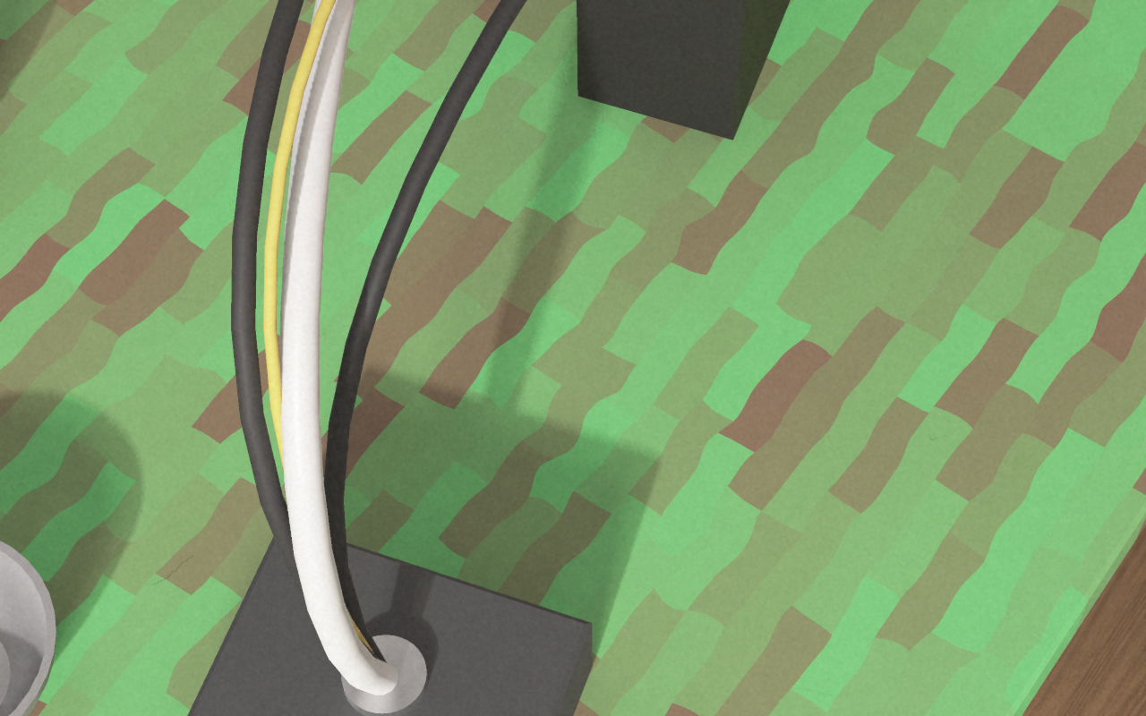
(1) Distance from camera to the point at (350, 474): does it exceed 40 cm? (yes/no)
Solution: Yes.
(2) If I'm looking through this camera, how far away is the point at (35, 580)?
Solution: 78.3 cm.
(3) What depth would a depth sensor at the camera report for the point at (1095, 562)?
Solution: 81.9 cm.
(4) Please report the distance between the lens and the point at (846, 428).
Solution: 84.7 cm.
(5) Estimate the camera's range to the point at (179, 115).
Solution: 92.2 cm.
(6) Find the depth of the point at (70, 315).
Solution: 87.5 cm.
